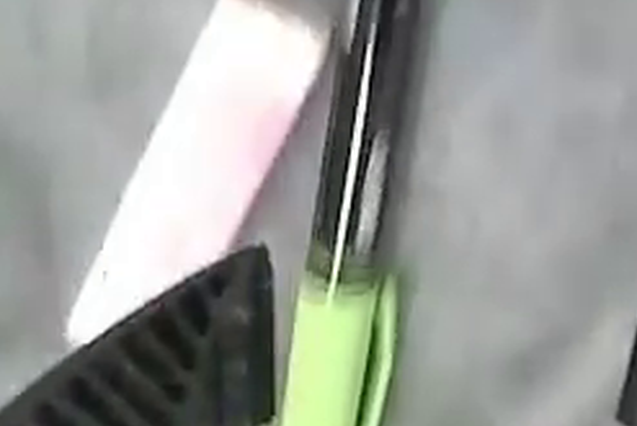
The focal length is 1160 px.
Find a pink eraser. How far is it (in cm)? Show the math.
Location: (202, 163)
Edge pixels: (142, 155), (248, 208)
Apparent span = sqrt((248 - 142)^2 + (208 - 155)^2) = 119 px
Actual span: about 1.8 cm
Distance = focal length * actual span / apparent span = 1160 * 1.8 / 119 = 17.5 cm
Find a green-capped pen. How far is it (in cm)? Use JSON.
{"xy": [388, 3], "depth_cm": 16.6}
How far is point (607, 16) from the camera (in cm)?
17.1
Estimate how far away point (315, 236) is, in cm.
17.9
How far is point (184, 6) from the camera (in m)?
0.172
